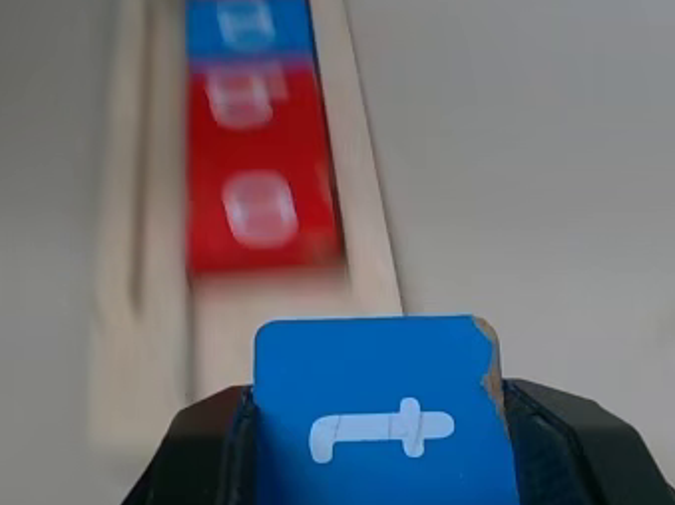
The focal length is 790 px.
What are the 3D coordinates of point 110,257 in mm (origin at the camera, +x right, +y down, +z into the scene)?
(-46, 1, 158)

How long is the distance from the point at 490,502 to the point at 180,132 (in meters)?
0.120

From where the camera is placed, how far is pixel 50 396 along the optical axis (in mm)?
139

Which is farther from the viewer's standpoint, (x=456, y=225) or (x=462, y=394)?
(x=456, y=225)

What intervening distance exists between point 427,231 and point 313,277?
0.026 m

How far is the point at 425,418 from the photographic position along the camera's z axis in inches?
3.58

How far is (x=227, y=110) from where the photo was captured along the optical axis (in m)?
0.178

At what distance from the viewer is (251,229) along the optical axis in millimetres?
157

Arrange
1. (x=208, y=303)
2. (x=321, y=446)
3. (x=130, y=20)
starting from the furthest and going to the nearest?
(x=130, y=20) → (x=208, y=303) → (x=321, y=446)

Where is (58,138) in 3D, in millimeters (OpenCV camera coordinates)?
(-65, -27, 184)

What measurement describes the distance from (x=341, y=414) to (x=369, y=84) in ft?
0.376

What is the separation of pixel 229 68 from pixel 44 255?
0.201 ft

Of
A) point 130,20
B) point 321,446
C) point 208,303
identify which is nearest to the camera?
point 321,446

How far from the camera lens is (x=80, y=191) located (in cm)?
17.2

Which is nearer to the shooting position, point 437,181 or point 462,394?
point 462,394

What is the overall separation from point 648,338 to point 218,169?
0.298 ft

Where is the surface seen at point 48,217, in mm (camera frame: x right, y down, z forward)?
(-62, -7, 167)

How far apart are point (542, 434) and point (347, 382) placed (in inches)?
0.95

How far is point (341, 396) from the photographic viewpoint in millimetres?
93

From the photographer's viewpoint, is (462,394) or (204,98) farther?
(204,98)

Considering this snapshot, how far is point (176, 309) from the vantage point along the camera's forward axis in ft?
0.488

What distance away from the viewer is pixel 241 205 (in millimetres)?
161

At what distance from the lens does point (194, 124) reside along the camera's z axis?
175 millimetres
